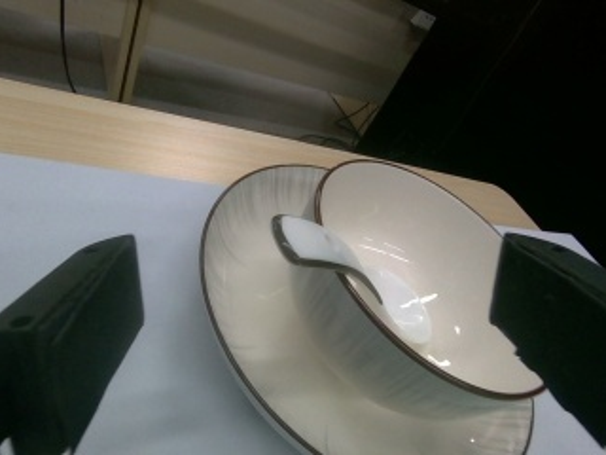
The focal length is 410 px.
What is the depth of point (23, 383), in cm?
6.1
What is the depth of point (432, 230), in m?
0.209
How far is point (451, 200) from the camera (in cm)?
21.0
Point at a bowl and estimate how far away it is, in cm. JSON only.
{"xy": [417, 237], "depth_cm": 21.0}
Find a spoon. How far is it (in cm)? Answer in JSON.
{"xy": [311, 247], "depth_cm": 11.5}
